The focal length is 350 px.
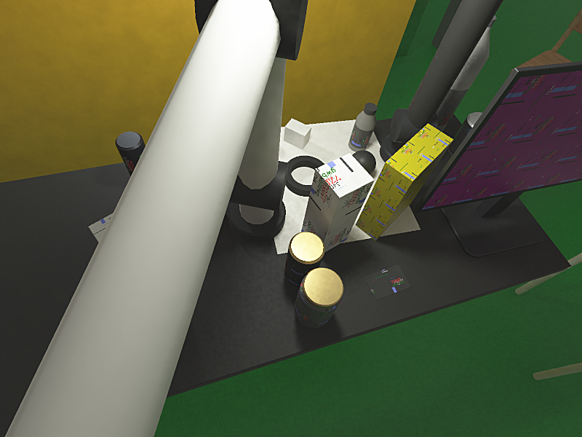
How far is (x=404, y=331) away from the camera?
152.8 cm

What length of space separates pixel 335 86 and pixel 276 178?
825mm

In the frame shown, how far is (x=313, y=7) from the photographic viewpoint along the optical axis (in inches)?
40.55

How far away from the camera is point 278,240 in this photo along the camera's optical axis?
2.510 ft

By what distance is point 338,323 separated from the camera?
68.1cm

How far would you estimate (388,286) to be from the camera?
0.73m

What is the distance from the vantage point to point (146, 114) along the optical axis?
116.1 centimetres

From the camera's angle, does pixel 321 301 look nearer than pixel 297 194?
Yes

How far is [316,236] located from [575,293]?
1.75 metres

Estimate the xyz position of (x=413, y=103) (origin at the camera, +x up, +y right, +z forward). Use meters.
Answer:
(0.256, 0.274, 0.776)

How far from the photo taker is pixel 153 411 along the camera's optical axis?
0.20 meters

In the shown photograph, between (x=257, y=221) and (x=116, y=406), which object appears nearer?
(x=116, y=406)

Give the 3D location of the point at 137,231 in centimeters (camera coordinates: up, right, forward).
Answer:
(-0.8, -9.5, 21.6)

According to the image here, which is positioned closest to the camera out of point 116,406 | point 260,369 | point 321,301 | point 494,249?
point 116,406

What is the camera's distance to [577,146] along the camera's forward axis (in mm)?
629

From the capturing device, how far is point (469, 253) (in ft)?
2.56

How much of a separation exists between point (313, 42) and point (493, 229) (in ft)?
2.56

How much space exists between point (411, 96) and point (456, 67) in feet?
6.17

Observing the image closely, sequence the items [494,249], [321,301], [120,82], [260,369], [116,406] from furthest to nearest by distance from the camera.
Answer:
[260,369]
[120,82]
[494,249]
[321,301]
[116,406]

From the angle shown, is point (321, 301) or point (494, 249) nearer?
point (321, 301)

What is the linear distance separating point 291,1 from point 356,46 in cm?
95.9

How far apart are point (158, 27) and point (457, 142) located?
0.86 m

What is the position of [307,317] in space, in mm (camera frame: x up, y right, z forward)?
(-179, 29, 626)
